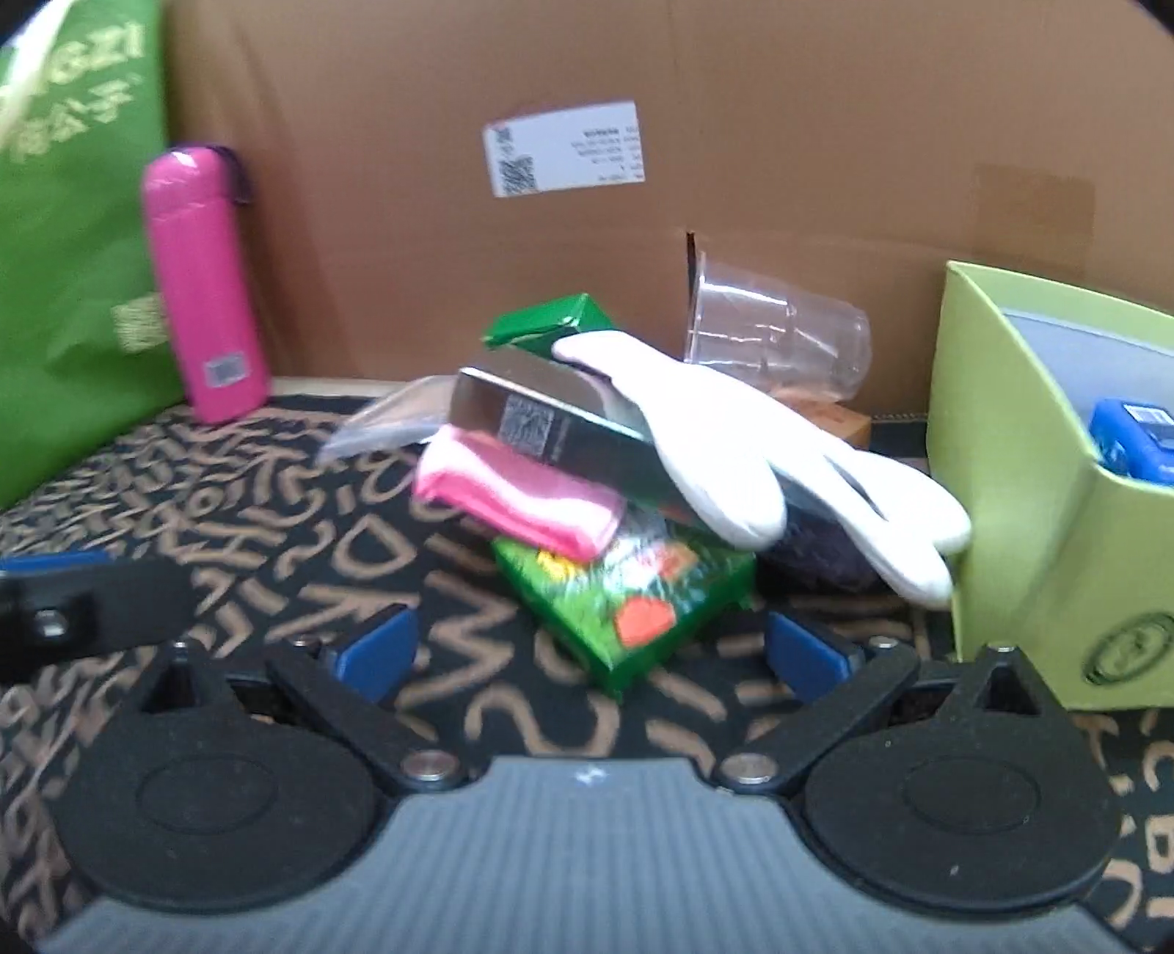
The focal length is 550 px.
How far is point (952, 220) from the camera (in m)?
0.190
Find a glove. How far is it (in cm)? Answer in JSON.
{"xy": [742, 441], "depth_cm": 14.9}
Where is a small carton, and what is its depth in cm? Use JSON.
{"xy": [551, 320], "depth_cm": 23.5}
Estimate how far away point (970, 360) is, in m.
0.165
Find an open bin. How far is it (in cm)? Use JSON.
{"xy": [1028, 514], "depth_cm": 10.8}
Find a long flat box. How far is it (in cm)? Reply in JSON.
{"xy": [558, 434], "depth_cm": 16.5}
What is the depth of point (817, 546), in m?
0.155
